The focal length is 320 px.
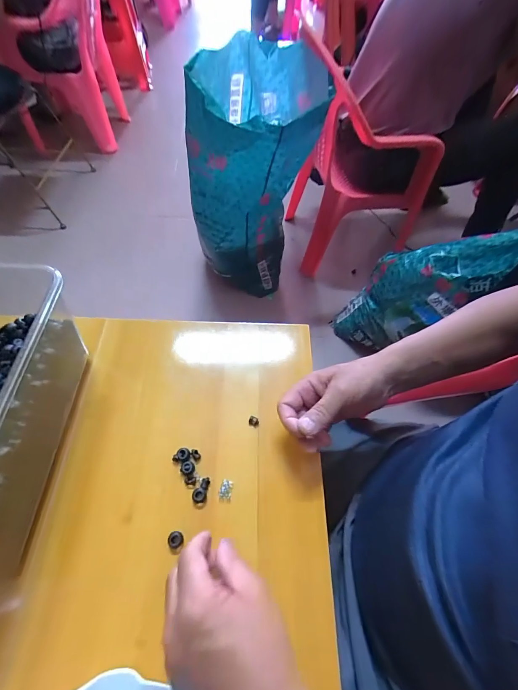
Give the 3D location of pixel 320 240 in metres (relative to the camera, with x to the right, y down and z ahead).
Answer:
(0.224, -0.385, 1.165)

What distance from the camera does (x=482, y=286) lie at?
708mm

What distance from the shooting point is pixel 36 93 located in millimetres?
1285

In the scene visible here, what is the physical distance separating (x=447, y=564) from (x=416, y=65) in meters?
1.008

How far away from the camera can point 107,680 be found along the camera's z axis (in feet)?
0.854

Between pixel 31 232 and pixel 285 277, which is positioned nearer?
pixel 285 277

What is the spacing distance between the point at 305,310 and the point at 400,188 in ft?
1.654

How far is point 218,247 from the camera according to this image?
3.077 ft

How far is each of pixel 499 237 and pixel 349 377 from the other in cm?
70.8

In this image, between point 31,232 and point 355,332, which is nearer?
point 355,332

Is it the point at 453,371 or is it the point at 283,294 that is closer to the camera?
the point at 453,371

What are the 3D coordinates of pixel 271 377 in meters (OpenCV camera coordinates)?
(0.019, 0.049, 0.480)

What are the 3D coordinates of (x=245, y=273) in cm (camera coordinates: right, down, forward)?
(-4.6, -23.8, 105.9)

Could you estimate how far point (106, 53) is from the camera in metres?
1.396

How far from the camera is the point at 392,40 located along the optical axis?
72.9 cm

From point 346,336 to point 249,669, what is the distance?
906mm

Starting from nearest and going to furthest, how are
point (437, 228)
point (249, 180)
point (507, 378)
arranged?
point (507, 378)
point (249, 180)
point (437, 228)

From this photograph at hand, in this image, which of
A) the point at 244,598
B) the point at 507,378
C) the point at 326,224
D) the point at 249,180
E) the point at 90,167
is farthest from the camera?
the point at 90,167

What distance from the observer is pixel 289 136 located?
673mm

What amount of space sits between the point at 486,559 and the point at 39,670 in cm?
42.2

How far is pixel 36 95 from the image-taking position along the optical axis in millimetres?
1288

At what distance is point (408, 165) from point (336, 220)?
263mm

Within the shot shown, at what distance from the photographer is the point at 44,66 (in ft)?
4.194
